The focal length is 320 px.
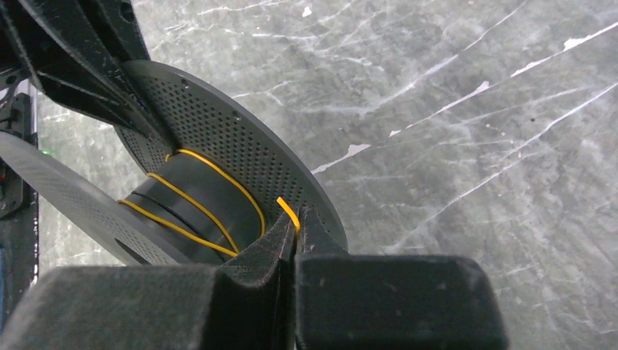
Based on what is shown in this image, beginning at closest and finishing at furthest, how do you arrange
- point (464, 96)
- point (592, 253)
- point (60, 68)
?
point (60, 68)
point (592, 253)
point (464, 96)

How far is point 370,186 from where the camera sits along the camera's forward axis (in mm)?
279

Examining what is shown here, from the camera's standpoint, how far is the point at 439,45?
0.960 ft

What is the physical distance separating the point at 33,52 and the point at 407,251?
0.882ft

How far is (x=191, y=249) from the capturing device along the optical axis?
170 millimetres

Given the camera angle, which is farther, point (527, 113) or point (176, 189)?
point (527, 113)

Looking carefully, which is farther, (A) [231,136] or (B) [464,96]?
(B) [464,96]

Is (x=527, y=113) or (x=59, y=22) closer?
(x=59, y=22)

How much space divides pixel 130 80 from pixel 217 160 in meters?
0.06

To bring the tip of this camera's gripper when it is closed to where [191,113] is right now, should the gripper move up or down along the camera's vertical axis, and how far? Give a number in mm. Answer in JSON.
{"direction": "up", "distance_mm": 50}

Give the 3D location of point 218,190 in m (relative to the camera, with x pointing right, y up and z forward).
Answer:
(-0.056, -0.010, 0.184)

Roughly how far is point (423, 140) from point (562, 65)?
12.3 centimetres

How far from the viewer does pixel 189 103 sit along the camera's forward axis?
161 millimetres

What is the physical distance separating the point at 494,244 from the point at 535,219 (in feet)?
0.11

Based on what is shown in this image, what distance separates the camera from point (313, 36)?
0.34 m

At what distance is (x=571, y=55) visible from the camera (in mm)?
252

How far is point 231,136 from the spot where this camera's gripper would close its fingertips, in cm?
5.4

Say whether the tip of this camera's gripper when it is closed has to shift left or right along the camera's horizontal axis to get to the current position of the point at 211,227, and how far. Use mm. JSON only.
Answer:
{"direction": "left", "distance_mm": 52}

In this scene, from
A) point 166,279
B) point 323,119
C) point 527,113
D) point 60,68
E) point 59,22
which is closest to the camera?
point 166,279

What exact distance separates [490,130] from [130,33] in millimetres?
262

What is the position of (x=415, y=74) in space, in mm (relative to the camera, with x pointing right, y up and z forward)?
(93, 92, 293)

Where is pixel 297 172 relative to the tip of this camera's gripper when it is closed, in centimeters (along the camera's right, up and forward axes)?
(-0.3, 1.9, 0.6)

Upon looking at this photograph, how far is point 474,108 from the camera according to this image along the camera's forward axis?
0.27 meters

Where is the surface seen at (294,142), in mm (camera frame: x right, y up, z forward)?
(-21, 31, 317)

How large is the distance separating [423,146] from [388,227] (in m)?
0.08

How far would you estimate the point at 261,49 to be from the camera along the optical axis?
0.36 metres

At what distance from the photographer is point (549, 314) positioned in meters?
0.21
